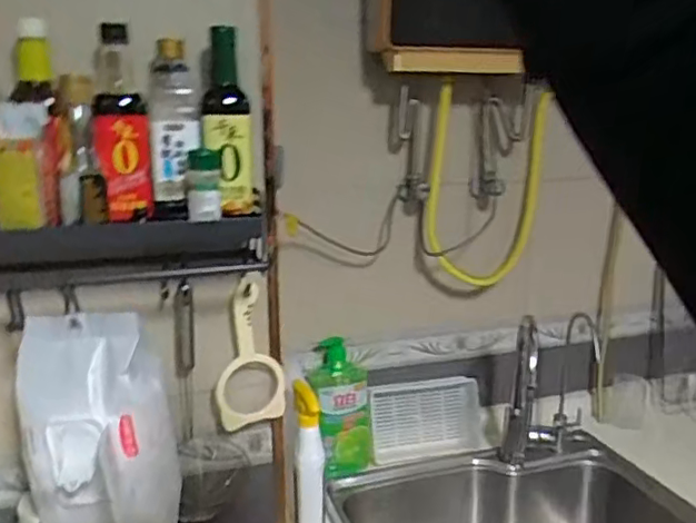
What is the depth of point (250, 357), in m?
0.868
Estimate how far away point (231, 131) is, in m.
0.716
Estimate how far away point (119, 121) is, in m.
0.695
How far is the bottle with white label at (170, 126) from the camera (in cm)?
74.7
